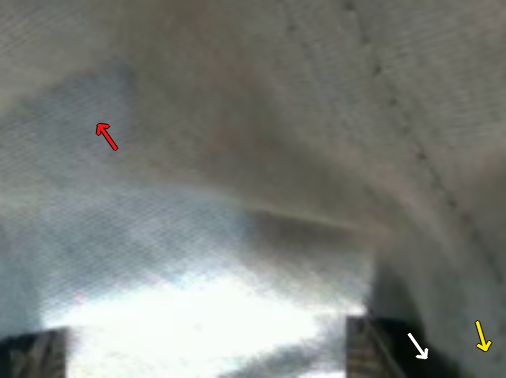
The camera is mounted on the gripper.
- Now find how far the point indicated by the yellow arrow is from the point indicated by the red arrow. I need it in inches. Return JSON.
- {"value_in": 1.9}
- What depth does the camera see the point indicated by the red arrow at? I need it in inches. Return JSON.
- {"value_in": 2.9}
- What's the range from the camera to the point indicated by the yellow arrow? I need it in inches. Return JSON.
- {"value_in": 3.1}
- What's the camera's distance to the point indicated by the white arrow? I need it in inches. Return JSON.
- {"value_in": 3.2}
